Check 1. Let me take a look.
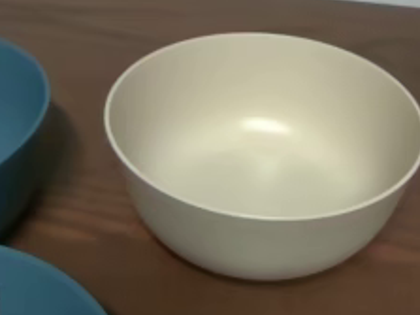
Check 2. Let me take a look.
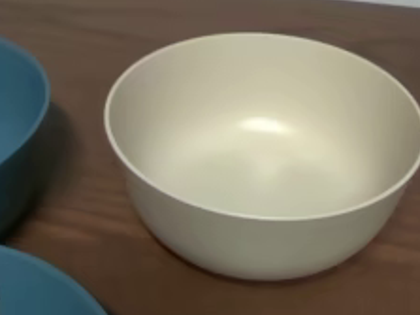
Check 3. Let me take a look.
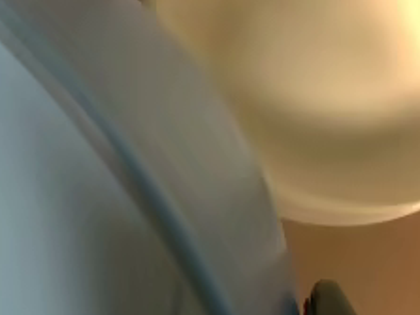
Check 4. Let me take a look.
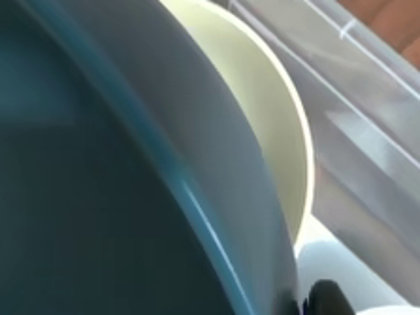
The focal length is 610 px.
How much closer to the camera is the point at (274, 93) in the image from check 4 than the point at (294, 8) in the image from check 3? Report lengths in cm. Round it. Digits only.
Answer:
5
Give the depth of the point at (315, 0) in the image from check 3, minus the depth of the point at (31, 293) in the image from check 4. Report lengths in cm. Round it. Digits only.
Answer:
17
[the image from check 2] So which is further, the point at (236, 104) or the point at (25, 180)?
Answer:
point at (236, 104)
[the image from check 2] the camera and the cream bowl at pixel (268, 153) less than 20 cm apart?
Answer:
No.
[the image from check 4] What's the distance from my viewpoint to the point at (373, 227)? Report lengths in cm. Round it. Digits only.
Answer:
32
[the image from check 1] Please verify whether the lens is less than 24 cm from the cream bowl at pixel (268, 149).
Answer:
No.
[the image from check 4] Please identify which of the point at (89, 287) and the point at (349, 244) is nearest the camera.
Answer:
point at (89, 287)
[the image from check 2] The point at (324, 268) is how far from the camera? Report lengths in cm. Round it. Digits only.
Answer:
30
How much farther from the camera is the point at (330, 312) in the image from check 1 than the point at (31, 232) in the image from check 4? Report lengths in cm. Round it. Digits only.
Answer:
16
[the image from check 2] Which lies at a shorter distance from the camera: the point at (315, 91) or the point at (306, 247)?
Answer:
point at (306, 247)
